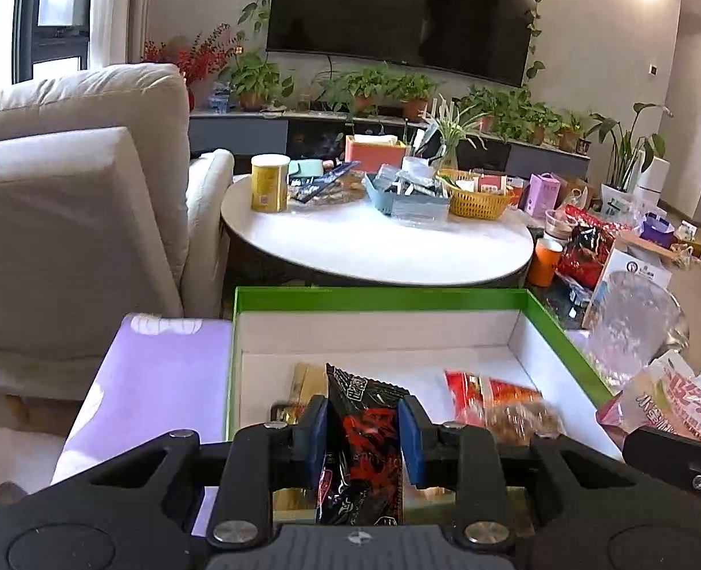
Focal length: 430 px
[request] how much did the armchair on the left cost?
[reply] i can't tell its price from the photo.
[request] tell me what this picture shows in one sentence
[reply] a gripper is holding a black and red snack packet over an open green-edged box in a living room.
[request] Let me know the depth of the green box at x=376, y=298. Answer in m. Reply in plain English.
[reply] From the lens, the green box at x=376, y=298 is about 0.37 m away.
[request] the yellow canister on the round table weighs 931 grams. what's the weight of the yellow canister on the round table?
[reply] it weighs 931 grams.
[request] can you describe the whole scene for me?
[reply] it's a living room with a pale armchair on the left, a cluttered round white table in the middle and a big dark tv on the far wall with leafy plants below it. up close, a black gripper holds a shiny packet above an open box with a few other packets inside. more bags and containers are piled up on the right.
